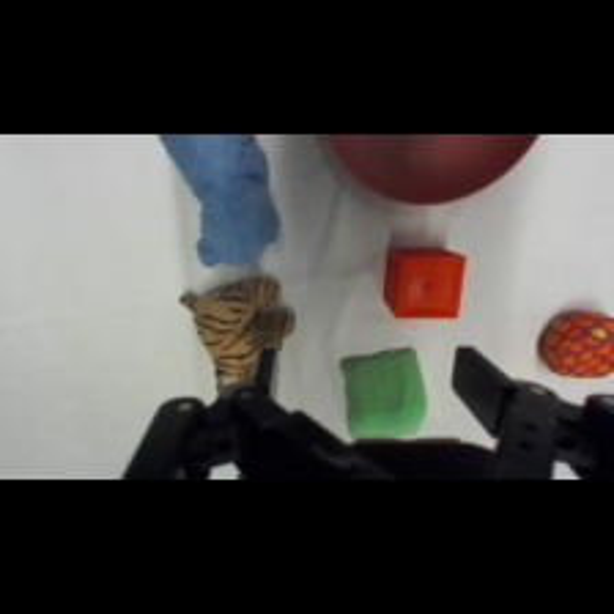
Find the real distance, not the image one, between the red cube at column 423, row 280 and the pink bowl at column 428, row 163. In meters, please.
0.109 meters
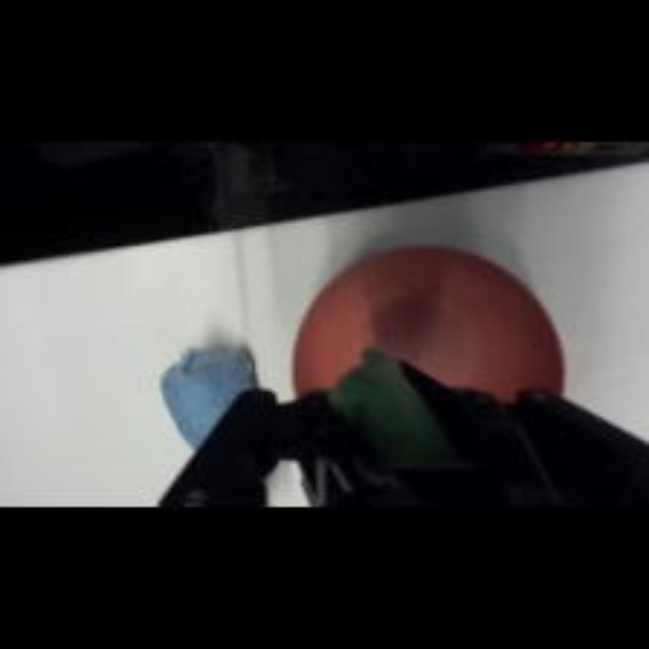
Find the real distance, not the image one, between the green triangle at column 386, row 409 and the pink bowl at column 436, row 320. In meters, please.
0.169 meters
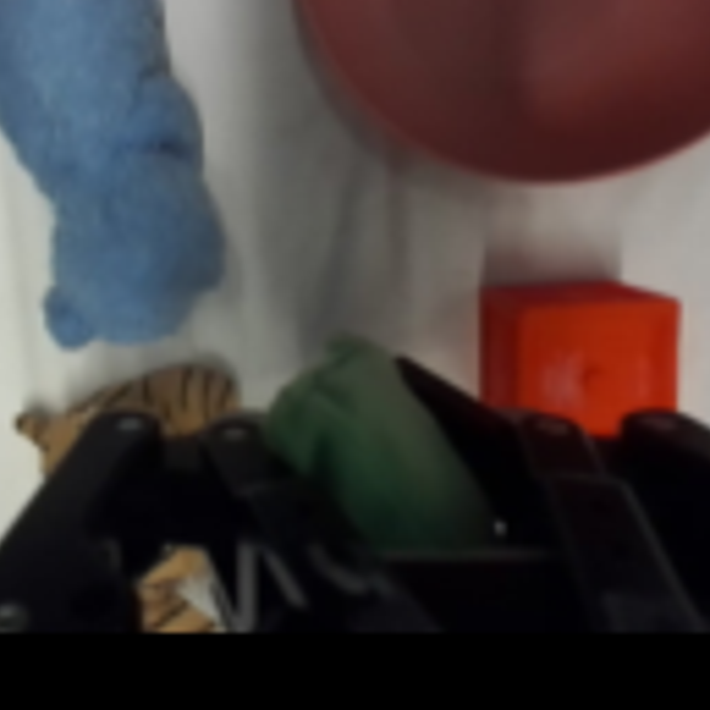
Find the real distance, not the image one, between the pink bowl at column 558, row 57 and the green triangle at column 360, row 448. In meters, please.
0.216 meters
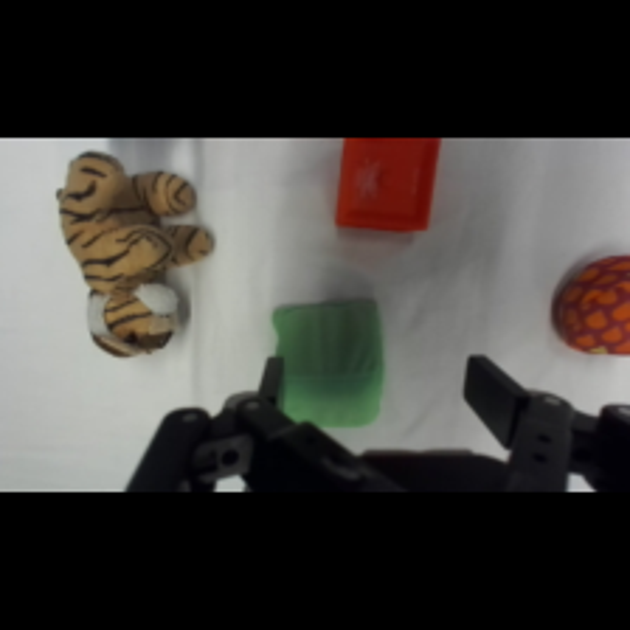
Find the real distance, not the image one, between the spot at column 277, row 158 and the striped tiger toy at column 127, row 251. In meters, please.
0.123 meters
